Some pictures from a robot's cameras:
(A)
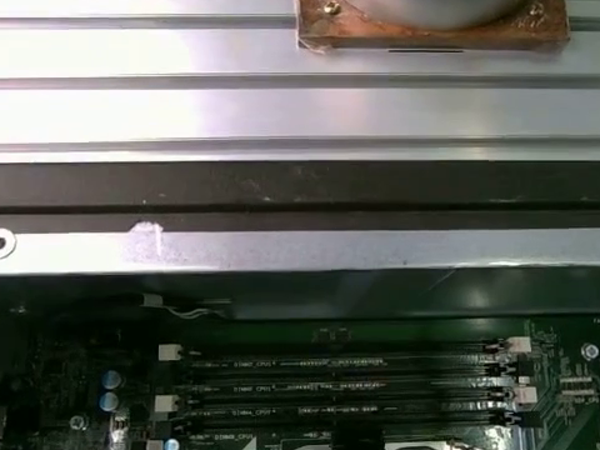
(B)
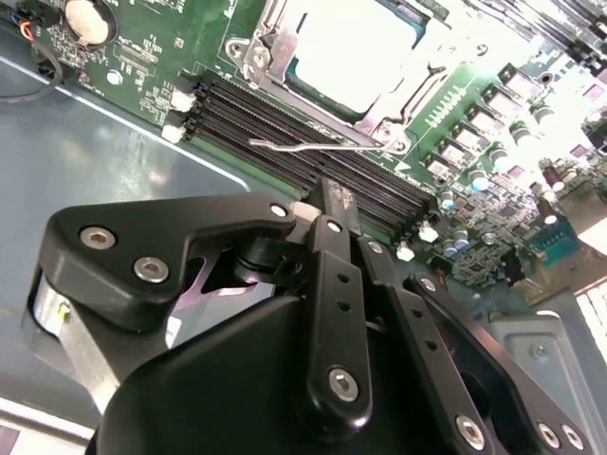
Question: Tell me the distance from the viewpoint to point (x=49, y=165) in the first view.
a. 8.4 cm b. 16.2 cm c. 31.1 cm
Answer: a

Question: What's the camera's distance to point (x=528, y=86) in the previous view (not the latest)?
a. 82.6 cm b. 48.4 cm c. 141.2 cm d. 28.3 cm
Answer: d

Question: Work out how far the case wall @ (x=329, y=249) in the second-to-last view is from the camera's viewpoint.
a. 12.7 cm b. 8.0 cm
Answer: b

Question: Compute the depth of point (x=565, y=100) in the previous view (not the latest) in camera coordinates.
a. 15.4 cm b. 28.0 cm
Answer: b

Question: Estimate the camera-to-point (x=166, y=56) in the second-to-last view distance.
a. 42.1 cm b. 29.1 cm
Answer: b

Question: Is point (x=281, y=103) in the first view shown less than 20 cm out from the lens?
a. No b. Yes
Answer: a

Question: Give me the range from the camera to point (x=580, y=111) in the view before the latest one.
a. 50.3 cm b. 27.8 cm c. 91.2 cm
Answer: b

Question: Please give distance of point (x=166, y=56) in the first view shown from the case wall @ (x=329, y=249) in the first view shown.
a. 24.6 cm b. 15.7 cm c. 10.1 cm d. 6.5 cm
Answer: a

